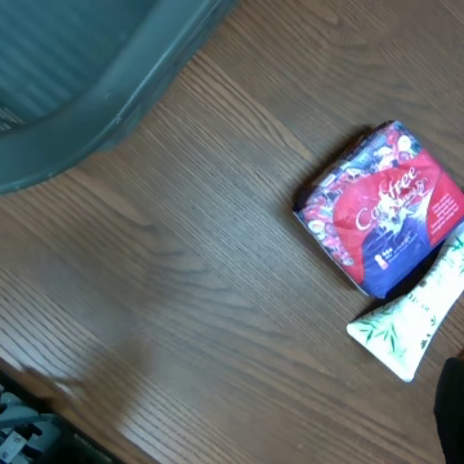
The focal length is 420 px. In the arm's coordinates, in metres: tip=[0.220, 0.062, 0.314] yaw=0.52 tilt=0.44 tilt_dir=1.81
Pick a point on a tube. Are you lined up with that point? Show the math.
Tube: at (396, 329)
Going straight down, the gripper lands at: (166, 257)
Gap right in the image ≈ 0.219 m
Gap up in the image ≈ -0.067 m
Image right, in the arm's axes = (cos(yaw), sin(yaw)) = (cos(0.52), sin(0.52)) = (0.868, 0.497)
Image up, in the arm's axes = (-sin(yaw), cos(yaw)) = (-0.497, 0.868)
Move = gap right × image right + gap up × image up = 0.219 × (0.868, 0.497) + (-0.067) × (-0.497, 0.868) = (0.223, 0.051) m
Target = tip + move = (0.220, 0.062) + (0.223, 0.051) = (0.443, 0.113) m
Distance to move = √(0.223² + 0.051²) = 0.229 m
Lined up (within 0.02 m)? 0.229 ≥ 0.02, so no
